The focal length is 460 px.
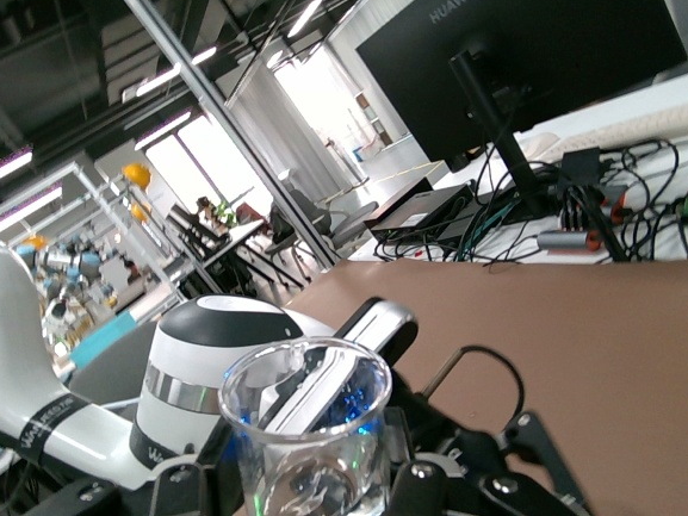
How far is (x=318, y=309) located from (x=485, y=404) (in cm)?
64.6

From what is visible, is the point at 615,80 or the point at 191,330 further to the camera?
the point at 615,80

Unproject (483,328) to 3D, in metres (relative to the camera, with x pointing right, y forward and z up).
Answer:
(0.198, 0.654, -0.100)

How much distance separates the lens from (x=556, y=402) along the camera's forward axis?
0.47 m

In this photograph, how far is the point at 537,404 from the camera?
0.48 m

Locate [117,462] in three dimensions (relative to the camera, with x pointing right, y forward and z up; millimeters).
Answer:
(-174, 351, -158)

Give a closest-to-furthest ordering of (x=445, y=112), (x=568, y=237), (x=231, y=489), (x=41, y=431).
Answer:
(x=231, y=489) < (x=41, y=431) < (x=568, y=237) < (x=445, y=112)

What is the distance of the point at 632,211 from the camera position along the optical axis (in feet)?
2.20

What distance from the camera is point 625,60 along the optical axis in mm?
719

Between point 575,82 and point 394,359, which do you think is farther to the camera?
point 575,82

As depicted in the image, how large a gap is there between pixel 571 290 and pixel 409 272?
16.41 inches

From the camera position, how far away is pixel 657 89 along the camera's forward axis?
1.05 metres

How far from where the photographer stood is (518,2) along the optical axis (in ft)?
2.48

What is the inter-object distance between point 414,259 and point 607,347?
0.60 m

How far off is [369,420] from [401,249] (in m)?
1.02

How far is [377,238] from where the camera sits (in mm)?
1299

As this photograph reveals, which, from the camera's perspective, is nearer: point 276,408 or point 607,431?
point 276,408

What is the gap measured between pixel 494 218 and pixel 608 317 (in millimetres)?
428

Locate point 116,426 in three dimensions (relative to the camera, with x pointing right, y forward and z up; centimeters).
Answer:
(-18.7, 37.7, -13.8)

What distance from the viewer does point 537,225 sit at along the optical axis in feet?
2.74

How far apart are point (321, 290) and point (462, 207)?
1.415 feet

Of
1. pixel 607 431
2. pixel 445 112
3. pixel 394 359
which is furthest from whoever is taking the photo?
pixel 445 112

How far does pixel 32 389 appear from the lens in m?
0.38
